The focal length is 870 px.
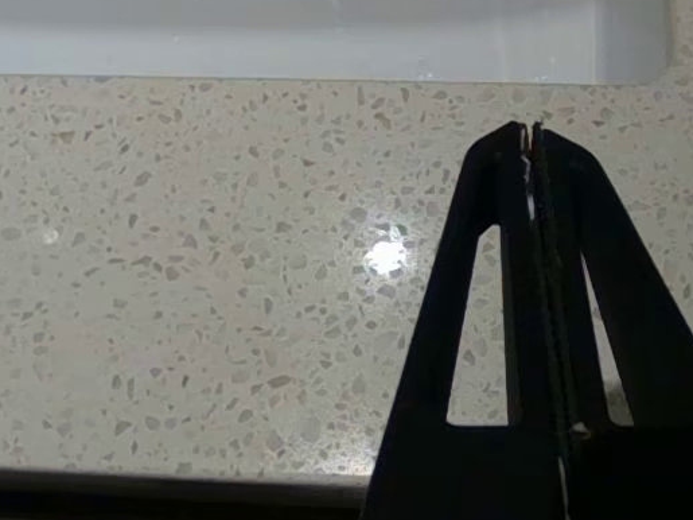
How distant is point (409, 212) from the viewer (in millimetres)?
228

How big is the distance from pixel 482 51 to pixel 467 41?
0.036 feet

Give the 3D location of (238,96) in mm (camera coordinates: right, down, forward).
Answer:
(-31, -49, 260)

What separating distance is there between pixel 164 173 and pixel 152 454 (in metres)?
0.082

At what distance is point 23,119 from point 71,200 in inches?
1.42

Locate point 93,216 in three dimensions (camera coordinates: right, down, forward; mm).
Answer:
(-69, -13, 253)

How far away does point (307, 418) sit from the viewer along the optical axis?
0.677ft

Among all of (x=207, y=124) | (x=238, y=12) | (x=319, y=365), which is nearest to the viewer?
(x=319, y=365)

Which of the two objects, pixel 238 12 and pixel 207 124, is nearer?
pixel 207 124

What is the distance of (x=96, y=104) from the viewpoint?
0.270 metres

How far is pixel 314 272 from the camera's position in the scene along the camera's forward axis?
22.4cm

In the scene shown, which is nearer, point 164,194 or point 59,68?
point 164,194

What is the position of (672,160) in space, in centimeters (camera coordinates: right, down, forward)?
(8.6, -2.6, 21.9)

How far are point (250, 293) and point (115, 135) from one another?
0.242ft

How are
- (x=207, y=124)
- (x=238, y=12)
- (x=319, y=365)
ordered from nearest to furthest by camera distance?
(x=319, y=365) < (x=207, y=124) < (x=238, y=12)

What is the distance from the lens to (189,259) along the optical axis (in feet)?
0.768

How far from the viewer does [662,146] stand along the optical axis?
222 mm

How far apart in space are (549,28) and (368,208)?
21.0 centimetres

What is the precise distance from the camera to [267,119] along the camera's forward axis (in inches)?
10.01

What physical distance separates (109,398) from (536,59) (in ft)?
0.842

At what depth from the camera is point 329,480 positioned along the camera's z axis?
19.9cm

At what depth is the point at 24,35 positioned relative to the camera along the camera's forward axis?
474mm

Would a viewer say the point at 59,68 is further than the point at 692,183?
Yes
